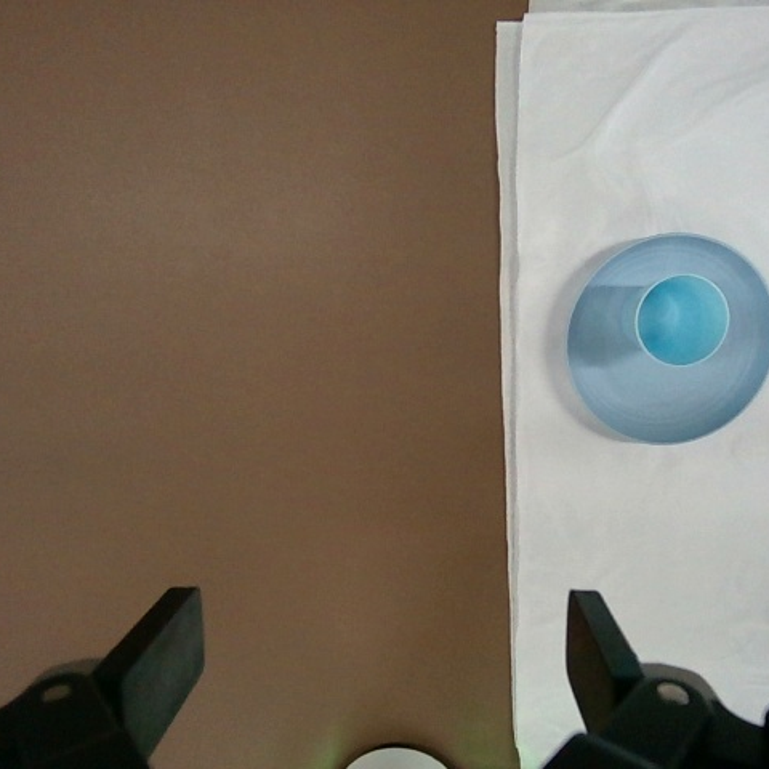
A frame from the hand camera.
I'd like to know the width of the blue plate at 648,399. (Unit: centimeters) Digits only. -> 20.1
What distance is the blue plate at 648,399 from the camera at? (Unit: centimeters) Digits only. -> 60.6
